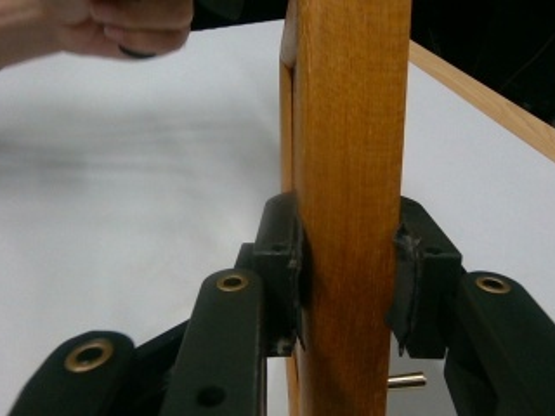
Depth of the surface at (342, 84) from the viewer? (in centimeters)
Looks like 7.6 cm.
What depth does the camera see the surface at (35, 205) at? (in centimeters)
Approximately 31.2 cm.
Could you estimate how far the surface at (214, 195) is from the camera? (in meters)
It's roughly 0.318 m from the lens.
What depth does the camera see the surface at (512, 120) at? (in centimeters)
I'd say 42.5 cm.
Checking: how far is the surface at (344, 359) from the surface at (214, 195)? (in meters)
It comes to 0.242 m.
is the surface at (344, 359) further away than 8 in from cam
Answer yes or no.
no
